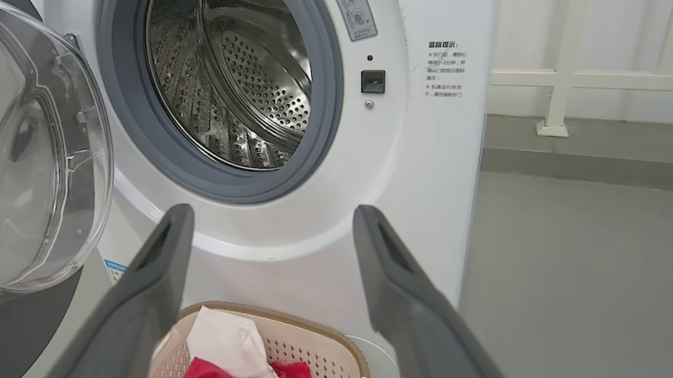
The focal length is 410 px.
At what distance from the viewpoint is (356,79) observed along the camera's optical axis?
41.5 cm

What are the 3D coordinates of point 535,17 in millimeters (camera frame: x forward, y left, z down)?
(1289, -579, -509)

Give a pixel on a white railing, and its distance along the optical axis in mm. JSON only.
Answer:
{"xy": [575, 20], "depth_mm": 1150}

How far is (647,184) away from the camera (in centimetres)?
118.0

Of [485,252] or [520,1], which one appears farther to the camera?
[520,1]

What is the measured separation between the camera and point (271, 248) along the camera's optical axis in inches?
22.01

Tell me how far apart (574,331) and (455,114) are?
57.8 centimetres

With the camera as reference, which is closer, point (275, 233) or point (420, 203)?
point (420, 203)

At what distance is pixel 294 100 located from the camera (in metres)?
0.859

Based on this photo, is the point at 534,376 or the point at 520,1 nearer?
the point at 534,376

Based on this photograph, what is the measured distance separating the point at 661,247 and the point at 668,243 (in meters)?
0.030

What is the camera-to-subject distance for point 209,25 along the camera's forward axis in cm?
83.0

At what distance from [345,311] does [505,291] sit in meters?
0.434

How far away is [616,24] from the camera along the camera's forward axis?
124.5 cm

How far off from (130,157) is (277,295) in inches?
12.19

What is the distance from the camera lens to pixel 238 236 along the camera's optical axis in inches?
22.59

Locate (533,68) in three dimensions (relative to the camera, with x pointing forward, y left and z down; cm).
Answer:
(133.9, -59.0, -37.0)

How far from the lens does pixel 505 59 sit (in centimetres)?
134.2
